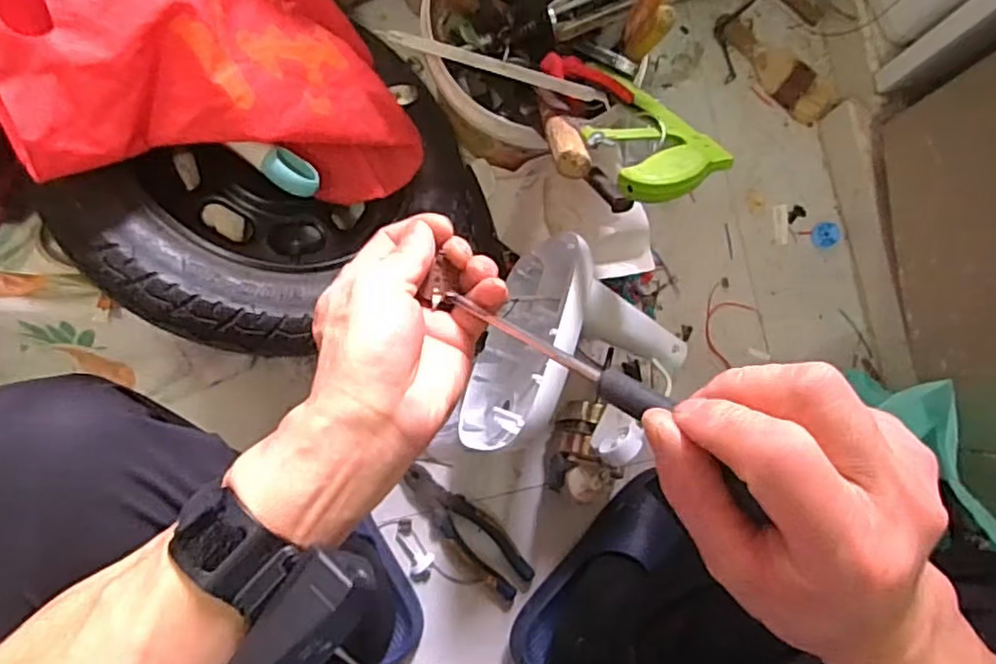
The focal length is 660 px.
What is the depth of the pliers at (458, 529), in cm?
74.2
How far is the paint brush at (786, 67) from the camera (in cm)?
85.0
